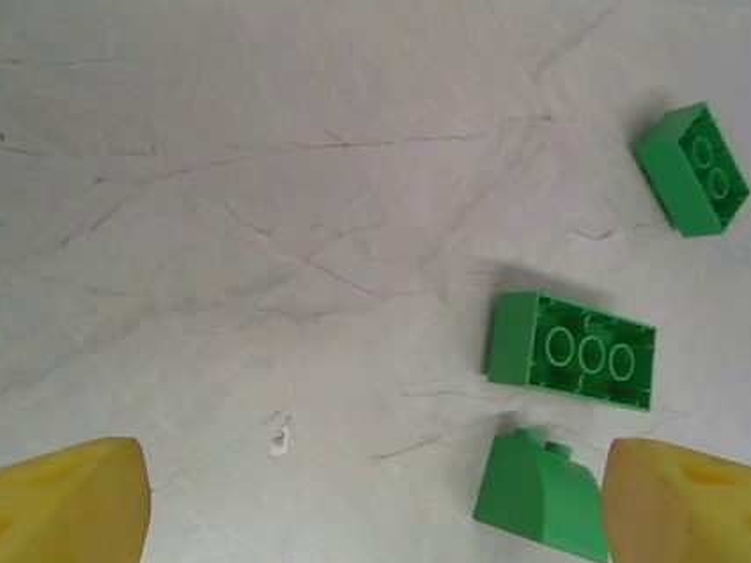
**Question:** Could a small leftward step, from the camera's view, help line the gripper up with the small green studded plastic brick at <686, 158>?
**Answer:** No.

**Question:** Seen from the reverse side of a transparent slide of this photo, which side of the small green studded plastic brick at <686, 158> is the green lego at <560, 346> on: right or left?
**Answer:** Right.

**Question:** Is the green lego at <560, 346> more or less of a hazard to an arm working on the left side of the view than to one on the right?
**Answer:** Less.

